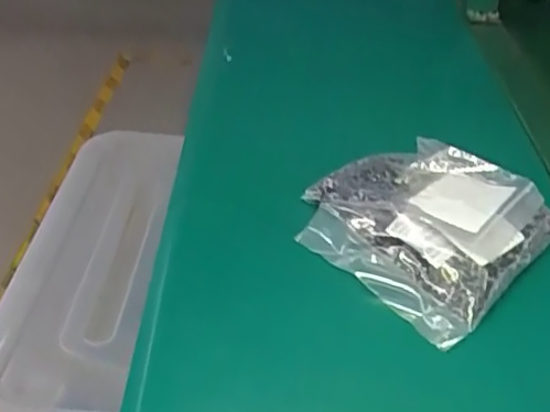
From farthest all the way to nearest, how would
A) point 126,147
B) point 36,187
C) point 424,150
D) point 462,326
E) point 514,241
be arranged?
point 36,187
point 126,147
point 424,150
point 514,241
point 462,326

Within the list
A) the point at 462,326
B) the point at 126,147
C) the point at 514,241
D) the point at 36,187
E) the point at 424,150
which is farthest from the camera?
the point at 36,187

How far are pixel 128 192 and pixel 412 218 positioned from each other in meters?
0.66

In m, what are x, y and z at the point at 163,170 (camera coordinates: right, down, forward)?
(-0.164, -0.053, 0.979)

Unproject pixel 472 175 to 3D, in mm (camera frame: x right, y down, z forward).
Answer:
(139, -21, 461)

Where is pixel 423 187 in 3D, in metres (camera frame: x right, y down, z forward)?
(0.101, -0.012, 0.443)

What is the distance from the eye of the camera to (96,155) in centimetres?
110.8

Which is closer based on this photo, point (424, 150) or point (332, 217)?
point (332, 217)

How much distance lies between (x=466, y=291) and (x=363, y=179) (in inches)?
4.52

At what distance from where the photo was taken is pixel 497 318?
1.314ft

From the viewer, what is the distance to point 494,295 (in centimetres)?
40.8

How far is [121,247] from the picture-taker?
959mm

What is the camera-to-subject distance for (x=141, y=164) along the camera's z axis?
1018mm

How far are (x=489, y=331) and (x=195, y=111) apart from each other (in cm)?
95.1

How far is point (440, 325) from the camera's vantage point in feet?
1.31

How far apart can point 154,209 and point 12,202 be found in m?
0.96

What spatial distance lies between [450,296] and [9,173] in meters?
1.61

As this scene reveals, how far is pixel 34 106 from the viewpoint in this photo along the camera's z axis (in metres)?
1.79

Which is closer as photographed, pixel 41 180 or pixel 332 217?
pixel 332 217

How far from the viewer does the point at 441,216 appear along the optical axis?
1.407 ft

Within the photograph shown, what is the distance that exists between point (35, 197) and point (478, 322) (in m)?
1.55

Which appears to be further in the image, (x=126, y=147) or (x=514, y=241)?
(x=126, y=147)

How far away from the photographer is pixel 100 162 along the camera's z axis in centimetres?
108.7
